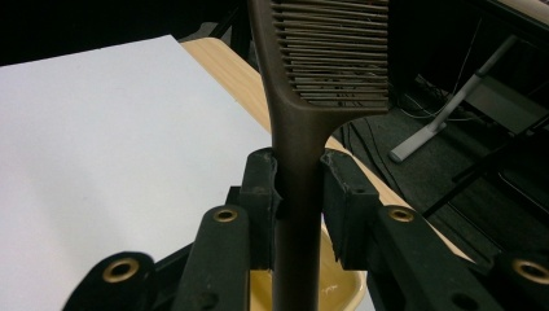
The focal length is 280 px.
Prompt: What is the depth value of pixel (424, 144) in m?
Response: Roughly 1.46 meters

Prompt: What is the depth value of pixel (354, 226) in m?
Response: Roughly 0.07 meters

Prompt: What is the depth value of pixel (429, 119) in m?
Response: Roughly 1.60 meters

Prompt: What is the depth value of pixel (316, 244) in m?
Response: Roughly 0.10 meters

